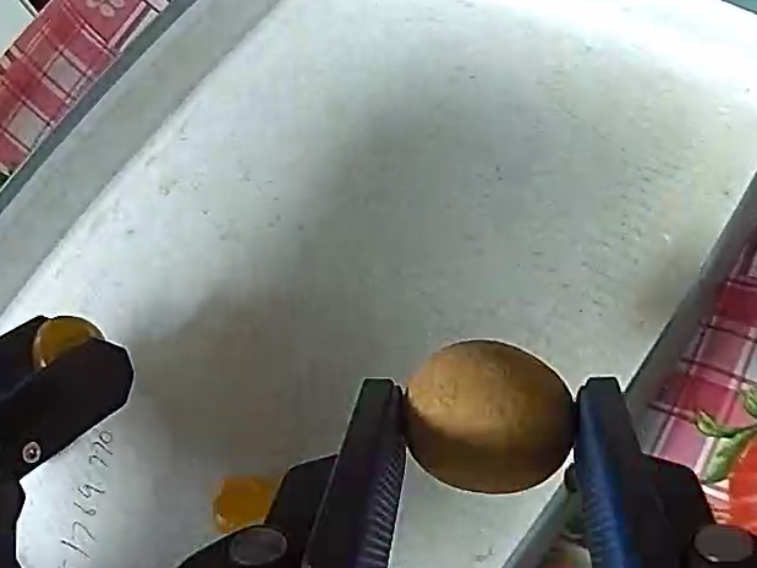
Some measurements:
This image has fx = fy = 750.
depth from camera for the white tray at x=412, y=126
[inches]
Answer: Depth: 9.3 in.
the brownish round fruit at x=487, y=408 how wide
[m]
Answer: Close to 0.025 m.
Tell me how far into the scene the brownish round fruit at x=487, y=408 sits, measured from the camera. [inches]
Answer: 4.2 in from the camera.
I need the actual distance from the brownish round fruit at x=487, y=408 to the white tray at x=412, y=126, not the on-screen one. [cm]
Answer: 14.2 cm or so.
